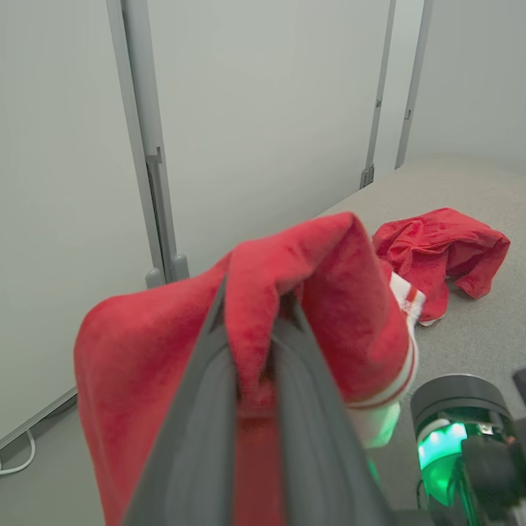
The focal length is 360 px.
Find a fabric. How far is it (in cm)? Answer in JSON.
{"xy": [437, 245], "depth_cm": 45.8}
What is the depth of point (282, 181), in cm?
110.3
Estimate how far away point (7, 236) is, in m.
0.54
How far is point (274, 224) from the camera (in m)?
1.14
